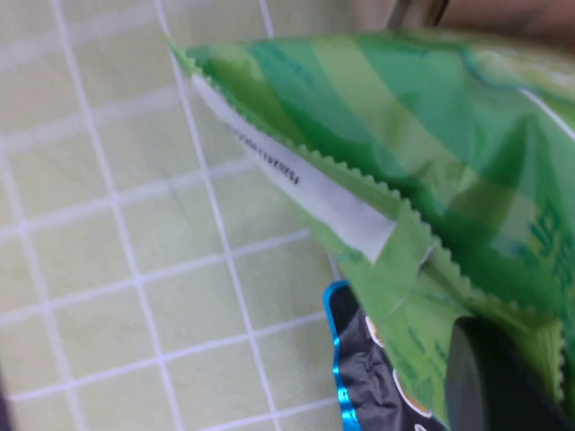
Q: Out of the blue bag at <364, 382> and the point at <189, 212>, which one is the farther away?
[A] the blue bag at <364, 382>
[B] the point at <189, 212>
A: B
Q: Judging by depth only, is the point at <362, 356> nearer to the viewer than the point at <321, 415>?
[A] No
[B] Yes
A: B
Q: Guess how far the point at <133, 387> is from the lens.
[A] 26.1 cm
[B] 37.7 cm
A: A
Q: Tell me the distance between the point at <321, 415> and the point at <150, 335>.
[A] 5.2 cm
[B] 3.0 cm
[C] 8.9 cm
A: C
